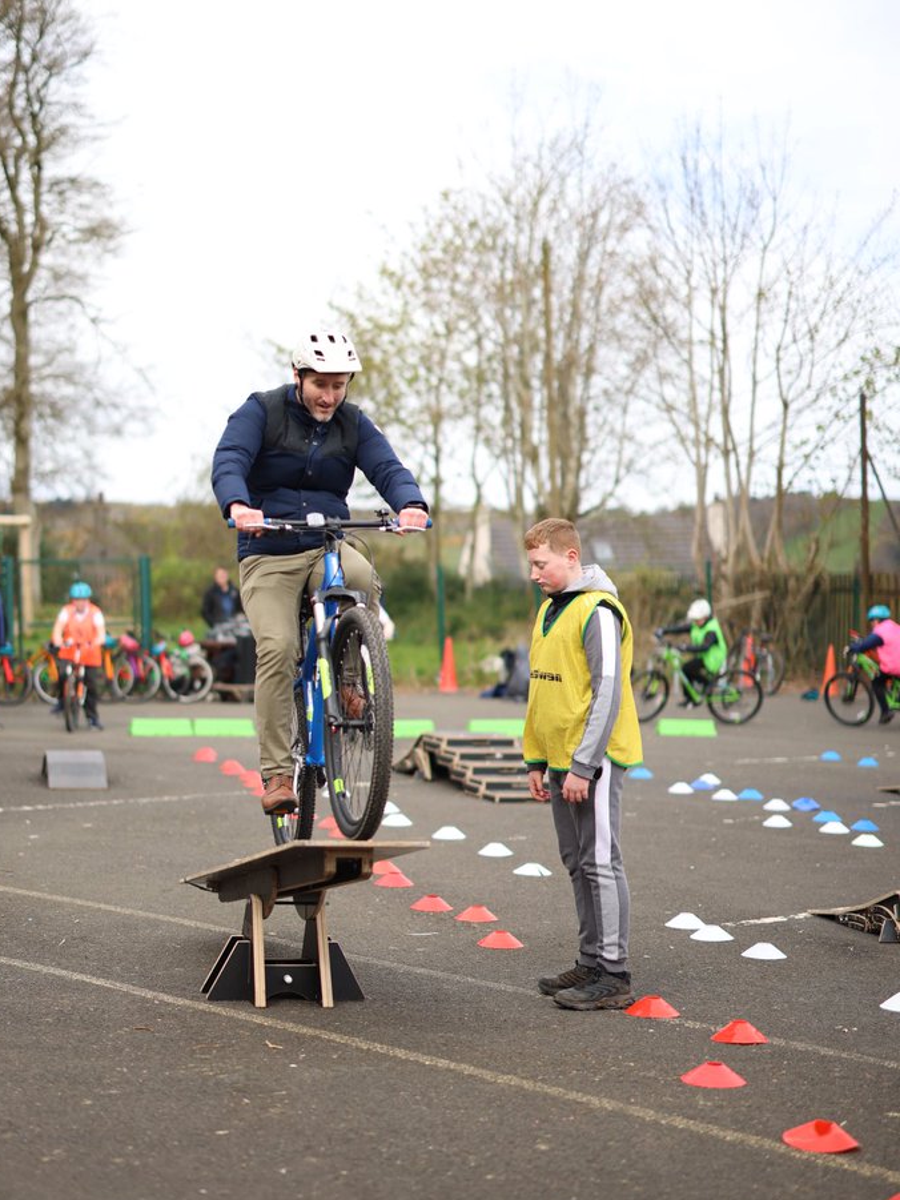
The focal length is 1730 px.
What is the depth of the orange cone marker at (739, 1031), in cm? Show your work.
Opposite edges: (711, 1037), (766, 1037)
Actual span parallel to the image plane ≈ 18.4 cm
Span in the image = 766 - 711 = 55 px
Distance = focal length · actual span / span in the image = 1730 · 18.4 / 55 = 578.8 cm
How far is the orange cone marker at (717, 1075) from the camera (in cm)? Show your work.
Opposite edges: (681, 1080), (746, 1080)
Actual span parallel to the image plane ≈ 19.6 cm
Span in the image = 746 - 681 = 65 px
Distance = focal length · actual span / span in the image = 1730 · 19.6 / 65 = 521.7 cm
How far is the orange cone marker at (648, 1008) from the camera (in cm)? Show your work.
Opposite edges: (626, 1008), (679, 1013)
Actual span parallel to the image plane ≈ 19.1 cm
Span in the image = √((679 - 626)² + (1013 - 1008)²) = 53 px
Distance = focal length · actual span / span in the image = 1730 · 19.1 / 53 = 623.5 cm
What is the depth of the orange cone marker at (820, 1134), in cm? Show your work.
Opposite edges: (781, 1138), (858, 1142)
Actual span parallel to the image plane ≈ 20.2 cm
Span in the image = √((858 - 781)² + (1142 - 1138)²) = 77 px
Distance = focal length · actual span / span in the image = 1730 · 20.2 / 77 = 453.8 cm
